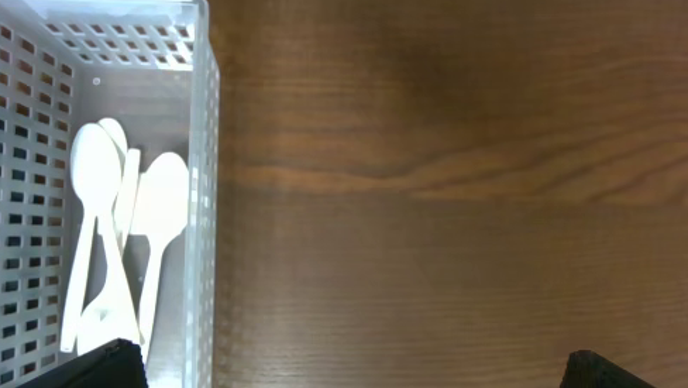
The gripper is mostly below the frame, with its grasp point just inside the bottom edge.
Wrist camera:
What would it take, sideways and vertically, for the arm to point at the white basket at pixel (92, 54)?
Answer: left: 0.183 m, up: 0.041 m
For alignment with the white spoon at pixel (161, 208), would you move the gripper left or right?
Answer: left
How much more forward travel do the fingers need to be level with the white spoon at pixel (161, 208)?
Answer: 0.230 m
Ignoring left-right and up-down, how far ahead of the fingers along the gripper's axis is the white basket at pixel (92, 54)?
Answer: 0.264 m
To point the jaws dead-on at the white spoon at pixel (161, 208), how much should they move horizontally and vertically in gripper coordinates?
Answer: left: 0.138 m, down: 0.063 m
